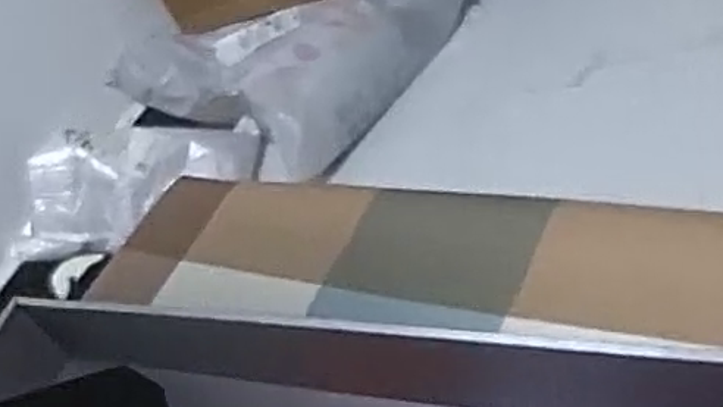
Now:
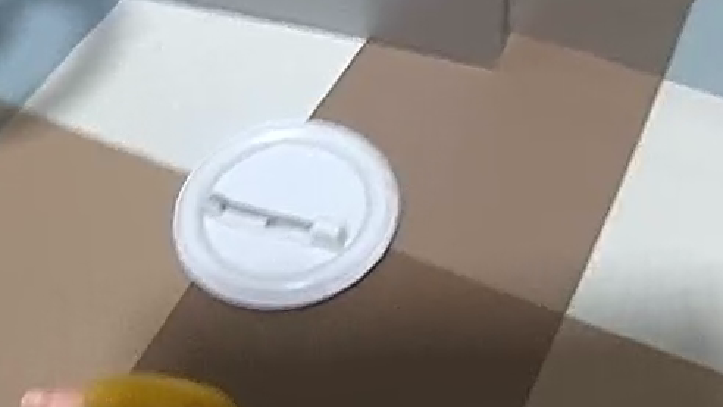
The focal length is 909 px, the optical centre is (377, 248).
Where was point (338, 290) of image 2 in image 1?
out of view
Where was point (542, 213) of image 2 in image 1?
out of view
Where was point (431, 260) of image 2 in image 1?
out of view
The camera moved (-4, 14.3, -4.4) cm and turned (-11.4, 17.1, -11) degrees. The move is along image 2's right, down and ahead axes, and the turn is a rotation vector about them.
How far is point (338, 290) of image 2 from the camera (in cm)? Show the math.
Match in image 1: out of view, so can't triangulate
Depth ≈ 15.7 cm
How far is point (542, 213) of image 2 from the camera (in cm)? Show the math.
Match in image 1: out of view, so can't triangulate
Depth ≈ 16.5 cm
